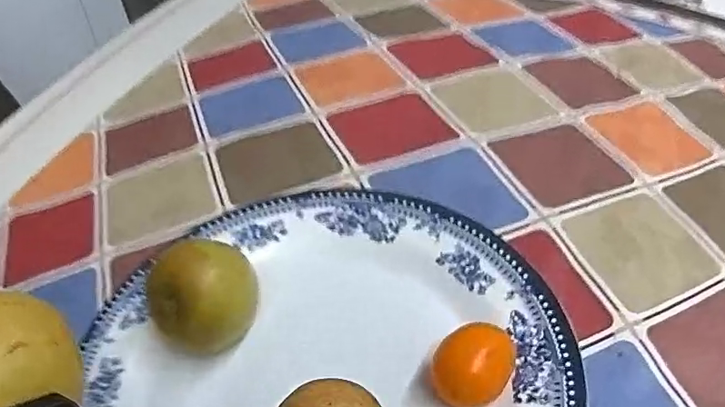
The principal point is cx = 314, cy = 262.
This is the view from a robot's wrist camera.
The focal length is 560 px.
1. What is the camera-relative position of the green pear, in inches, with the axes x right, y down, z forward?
(-2.0, 0.5, 8.8)
